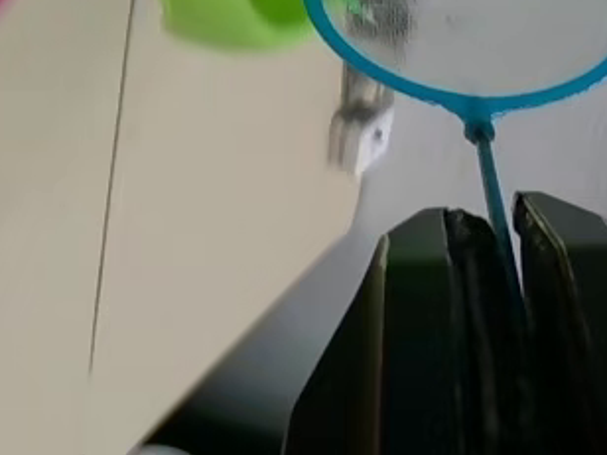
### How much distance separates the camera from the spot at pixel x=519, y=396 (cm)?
approximately 6.8 centimeters

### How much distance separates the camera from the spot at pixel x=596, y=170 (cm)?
approximately 65.4 centimeters

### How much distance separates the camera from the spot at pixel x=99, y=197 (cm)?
approximately 35.9 centimeters

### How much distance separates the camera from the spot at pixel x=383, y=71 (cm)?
approximately 16.5 centimeters

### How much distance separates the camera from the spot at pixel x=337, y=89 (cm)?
approximately 58.7 centimeters

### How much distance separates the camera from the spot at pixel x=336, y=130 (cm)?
approximately 59.7 centimeters

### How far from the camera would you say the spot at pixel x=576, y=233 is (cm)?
approximately 7.4 centimeters

